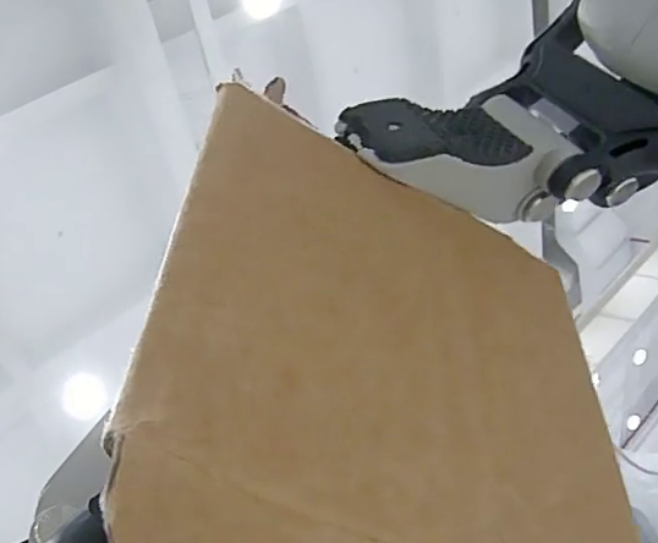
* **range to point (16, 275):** 12 ft.
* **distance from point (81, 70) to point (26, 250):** 4 ft.
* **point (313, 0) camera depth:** 14 ft.
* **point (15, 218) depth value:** 12 ft.
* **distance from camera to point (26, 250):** 12 ft.
